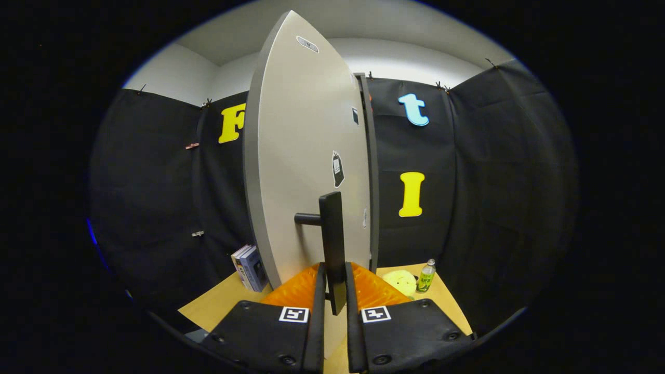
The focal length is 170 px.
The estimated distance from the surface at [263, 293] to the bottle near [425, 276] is 71.5 cm.
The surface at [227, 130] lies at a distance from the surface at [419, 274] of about 137.0 cm.
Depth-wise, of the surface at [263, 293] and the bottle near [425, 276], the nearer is the bottle near [425, 276].
